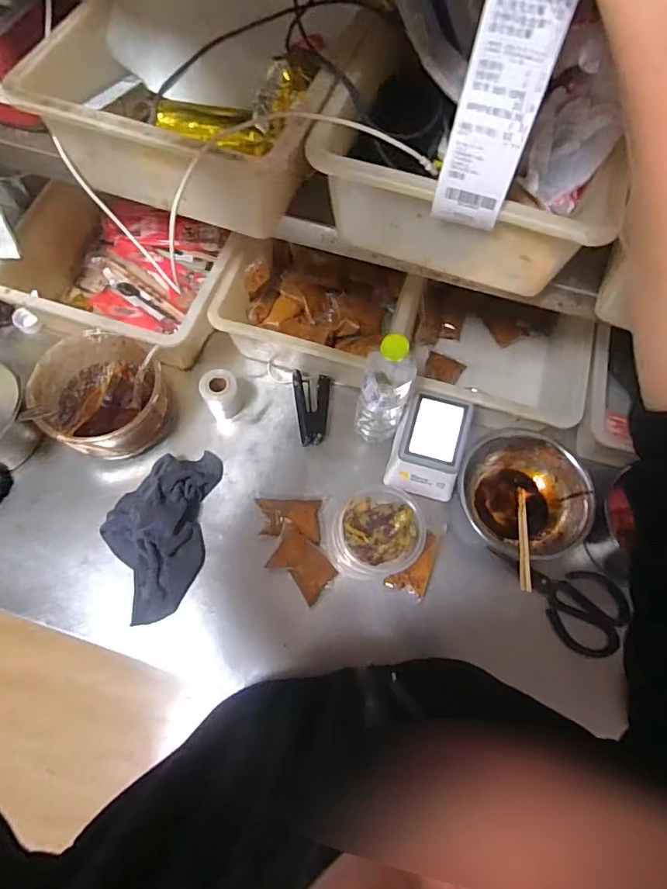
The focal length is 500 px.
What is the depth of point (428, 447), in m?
0.665
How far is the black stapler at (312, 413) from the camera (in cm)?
77.4
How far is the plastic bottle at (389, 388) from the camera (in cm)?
67.7
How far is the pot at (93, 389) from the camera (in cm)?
72.6
